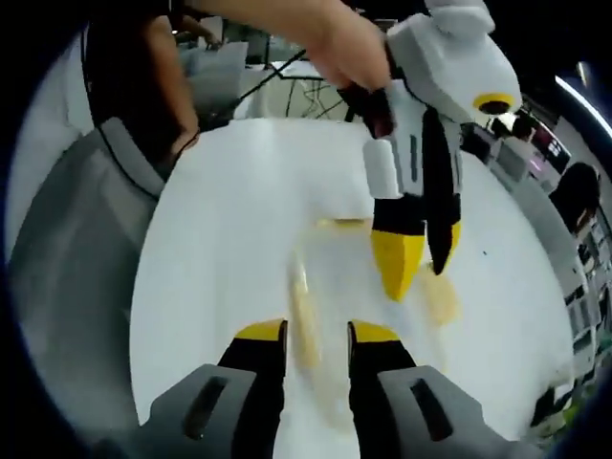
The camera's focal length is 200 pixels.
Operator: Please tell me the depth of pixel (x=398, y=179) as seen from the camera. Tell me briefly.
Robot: 3.9 inches, roughly.
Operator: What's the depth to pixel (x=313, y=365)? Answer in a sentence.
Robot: It's roughly 6.5 inches from the lens.
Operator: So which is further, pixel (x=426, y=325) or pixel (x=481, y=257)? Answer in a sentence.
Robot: Pixel (x=481, y=257) is the more distant one.
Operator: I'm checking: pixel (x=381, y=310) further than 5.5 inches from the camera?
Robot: yep
